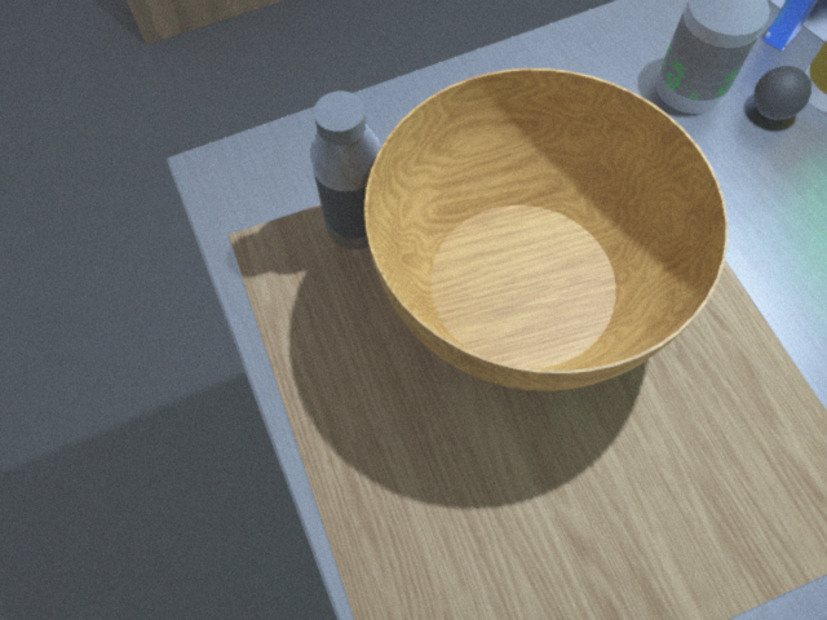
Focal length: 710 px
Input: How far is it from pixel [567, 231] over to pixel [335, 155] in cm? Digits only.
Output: 18.3
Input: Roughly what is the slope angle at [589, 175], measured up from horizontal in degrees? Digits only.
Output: 60
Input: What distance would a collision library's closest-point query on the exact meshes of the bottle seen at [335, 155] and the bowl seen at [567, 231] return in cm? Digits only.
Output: 0.5
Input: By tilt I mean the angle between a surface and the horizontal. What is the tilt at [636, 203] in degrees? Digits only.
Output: 63
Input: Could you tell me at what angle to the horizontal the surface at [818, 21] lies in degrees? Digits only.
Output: 90
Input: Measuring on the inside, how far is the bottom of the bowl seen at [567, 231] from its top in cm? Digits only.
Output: 9.6
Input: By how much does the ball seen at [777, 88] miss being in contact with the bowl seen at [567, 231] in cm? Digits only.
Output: 14.9
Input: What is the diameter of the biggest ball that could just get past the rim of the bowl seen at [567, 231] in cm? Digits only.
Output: 20.3
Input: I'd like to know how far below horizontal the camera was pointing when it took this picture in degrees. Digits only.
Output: 64
